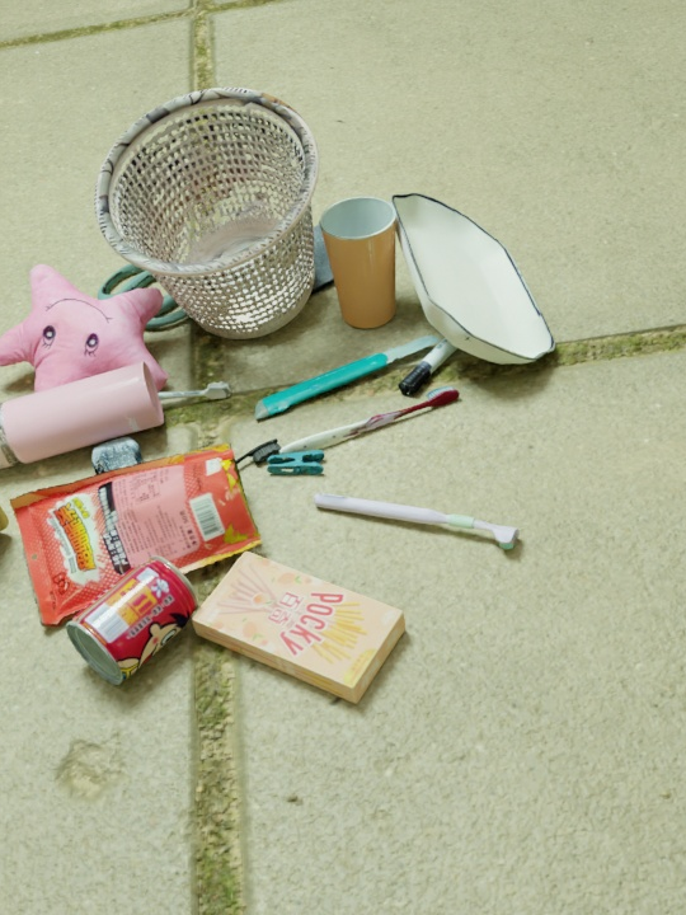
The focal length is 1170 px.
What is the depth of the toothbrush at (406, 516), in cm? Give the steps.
Edge pixels: (314, 495), (518, 539)
Actual size across the line of sight ~ 18.4 cm
Apparent size = sqrt((518 - 314)**2 + (539 - 495)**2) = 209 px
Depth = focal length * actual size / apparent size = 1170 * 18.4 / 209 = 103.0 cm
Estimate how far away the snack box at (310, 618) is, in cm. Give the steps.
Edge pixels: (215, 587), (384, 662)
Actual size across the line of sight ~ 15.2 cm
Apparent size = sqrt((384 - 215)**2 + (662 - 587)**2) = 185 px
Depth = focal length * actual size / apparent size = 1170 * 15.2 / 185 = 96.1 cm
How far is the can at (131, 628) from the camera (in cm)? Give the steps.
Edge pixels: (85, 661), (185, 578)
Actual size across the line of sight ~ 10.7 cm
Apparent size = sqrt((185 - 85)**2 + (661 - 578)**2) = 130 px
Depth = focal length * actual size / apparent size = 1170 * 10.7 / 130 = 96.3 cm
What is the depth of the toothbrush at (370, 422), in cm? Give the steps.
Edge pixels: (285, 453), (459, 391)
Actual size across the line of sight ~ 17.8 cm
Apparent size = sqrt((459 - 285)**2 + (453 - 391)**2) = 185 px
Depth = focal length * actual size / apparent size = 1170 * 17.8 / 185 = 112.6 cm
